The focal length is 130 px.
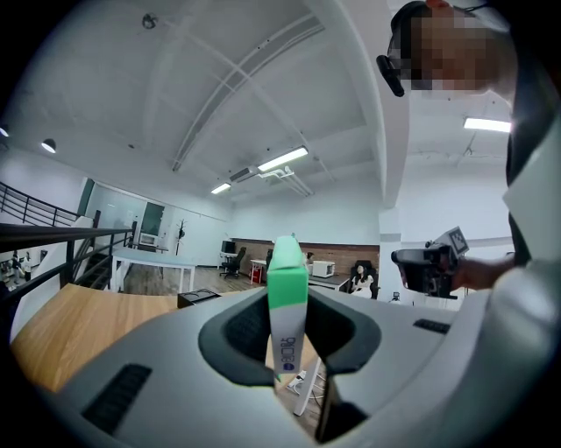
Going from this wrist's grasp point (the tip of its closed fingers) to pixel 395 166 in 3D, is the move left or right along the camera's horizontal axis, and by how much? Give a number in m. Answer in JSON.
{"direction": "right", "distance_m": 1.314}

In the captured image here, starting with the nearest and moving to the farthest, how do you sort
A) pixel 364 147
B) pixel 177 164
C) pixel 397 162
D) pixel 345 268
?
1. pixel 397 162
2. pixel 364 147
3. pixel 345 268
4. pixel 177 164

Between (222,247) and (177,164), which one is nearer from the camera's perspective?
(177,164)

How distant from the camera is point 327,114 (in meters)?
1.877

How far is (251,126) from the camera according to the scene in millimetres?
2357

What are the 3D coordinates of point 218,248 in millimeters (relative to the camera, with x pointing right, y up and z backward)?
(-2825, -1117, -5470)

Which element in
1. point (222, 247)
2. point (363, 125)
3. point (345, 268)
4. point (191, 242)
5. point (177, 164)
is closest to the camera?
point (363, 125)

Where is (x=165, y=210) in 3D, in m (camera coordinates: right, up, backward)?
(-4.566, 0.489, -4.151)

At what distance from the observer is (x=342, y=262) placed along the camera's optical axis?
2.887 m

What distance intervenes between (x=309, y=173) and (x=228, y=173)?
2.809 m

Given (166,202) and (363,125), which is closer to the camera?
(363,125)

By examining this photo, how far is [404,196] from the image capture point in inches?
86.34

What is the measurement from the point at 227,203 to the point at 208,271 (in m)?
3.181

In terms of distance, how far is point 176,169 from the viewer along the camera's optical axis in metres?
3.987

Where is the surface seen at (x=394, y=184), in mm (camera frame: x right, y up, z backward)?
(1588, 551, -1502)

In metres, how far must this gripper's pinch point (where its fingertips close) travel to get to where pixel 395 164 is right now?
1.819

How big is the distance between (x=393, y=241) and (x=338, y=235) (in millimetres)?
1212

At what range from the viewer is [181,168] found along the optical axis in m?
3.982

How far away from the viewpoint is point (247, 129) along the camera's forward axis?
2.435 m

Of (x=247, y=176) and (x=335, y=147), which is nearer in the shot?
(x=335, y=147)

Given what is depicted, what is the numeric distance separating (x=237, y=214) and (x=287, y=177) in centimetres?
368.0

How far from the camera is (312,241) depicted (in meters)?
3.424

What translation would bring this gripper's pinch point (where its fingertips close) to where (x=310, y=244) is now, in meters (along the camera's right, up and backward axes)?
(0.748, -0.529, -3.363)

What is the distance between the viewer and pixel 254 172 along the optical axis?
3.013 metres

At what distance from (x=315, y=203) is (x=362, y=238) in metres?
1.557

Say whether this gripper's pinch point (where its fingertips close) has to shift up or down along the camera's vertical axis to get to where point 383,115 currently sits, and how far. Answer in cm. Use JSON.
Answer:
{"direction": "up", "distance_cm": 91.3}

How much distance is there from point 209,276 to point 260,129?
14.824 ft
